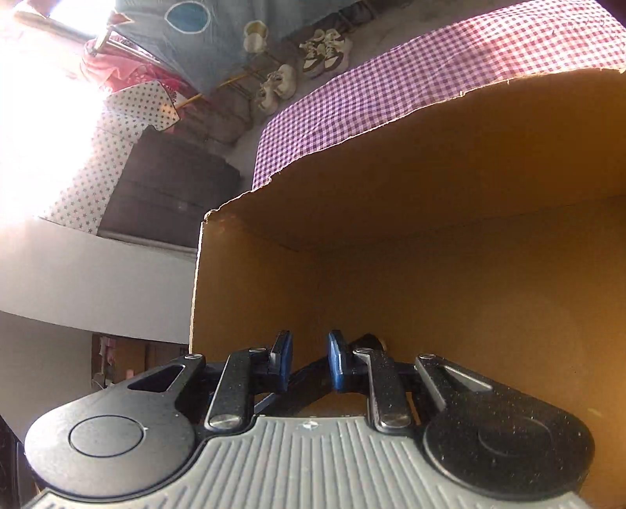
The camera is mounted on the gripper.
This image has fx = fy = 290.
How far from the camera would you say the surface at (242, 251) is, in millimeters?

It's about 204 mm away.

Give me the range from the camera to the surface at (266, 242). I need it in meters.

0.222 m from the camera.

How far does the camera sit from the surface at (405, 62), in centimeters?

23.1 cm.

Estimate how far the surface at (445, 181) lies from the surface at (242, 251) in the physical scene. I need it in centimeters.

Close to 14.1 cm.

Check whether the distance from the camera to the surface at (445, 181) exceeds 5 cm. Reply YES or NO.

YES

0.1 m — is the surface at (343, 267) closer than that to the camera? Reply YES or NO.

NO

